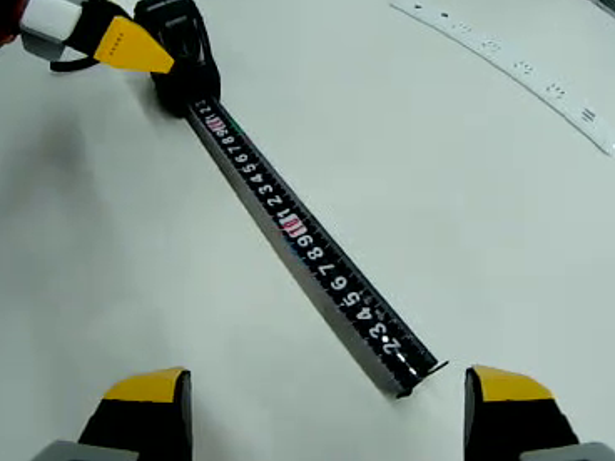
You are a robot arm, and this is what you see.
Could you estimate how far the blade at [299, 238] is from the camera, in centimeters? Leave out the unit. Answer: 18.6
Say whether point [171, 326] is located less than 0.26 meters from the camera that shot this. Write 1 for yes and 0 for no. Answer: 1
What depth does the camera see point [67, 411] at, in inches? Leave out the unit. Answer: 5.7
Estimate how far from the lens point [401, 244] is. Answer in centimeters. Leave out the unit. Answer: 19.5
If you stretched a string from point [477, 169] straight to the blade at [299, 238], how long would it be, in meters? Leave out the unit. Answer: 0.134
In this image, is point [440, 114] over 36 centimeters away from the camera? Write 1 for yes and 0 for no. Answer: 0
